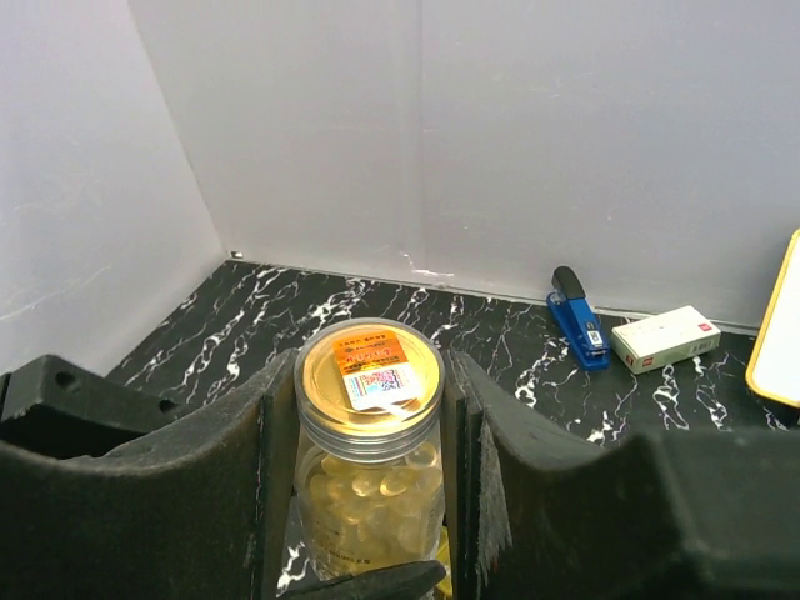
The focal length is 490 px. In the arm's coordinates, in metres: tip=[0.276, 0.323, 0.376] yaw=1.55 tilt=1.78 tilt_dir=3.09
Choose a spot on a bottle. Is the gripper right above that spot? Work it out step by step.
Bottle: at (368, 374)
Going straight down, the gripper lands at: (374, 360)
Offset right in the image: about 0.000 m
Offset up in the image: about -0.018 m
Image right, in the arm's axes = (cos(yaw), sin(yaw)) = (cos(1.55), sin(1.55)) = (0.021, 1.000)
Image up, in the arm's axes = (-sin(yaw), cos(yaw)) = (-1.000, 0.021)
Move = offset right * image right + offset up * image up = 0.000 * (0.021, 1.000) + (-0.018) * (-1.000, 0.021) = (0.018, 0.000) m
New position = tip + move = (0.276, 0.323) + (0.018, 0.000) = (0.294, 0.323) m
Distance to move = sqrt(0.018^2 + 0.000^2) = 0.018 m
Lined up (within 0.02 m)? 0.018 < 0.02, so yes
